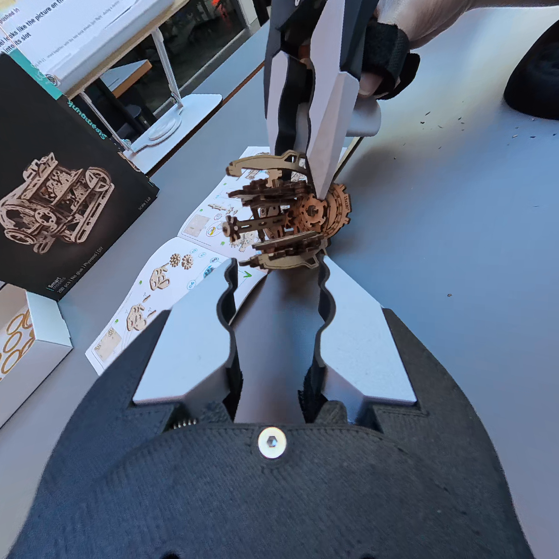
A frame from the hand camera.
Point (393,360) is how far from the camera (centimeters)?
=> 7.2
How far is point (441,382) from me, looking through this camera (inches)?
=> 2.6
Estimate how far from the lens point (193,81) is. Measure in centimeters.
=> 327.9
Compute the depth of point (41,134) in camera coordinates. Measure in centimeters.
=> 23.7
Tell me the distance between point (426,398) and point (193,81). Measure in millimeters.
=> 4441
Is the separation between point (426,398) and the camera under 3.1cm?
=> No.
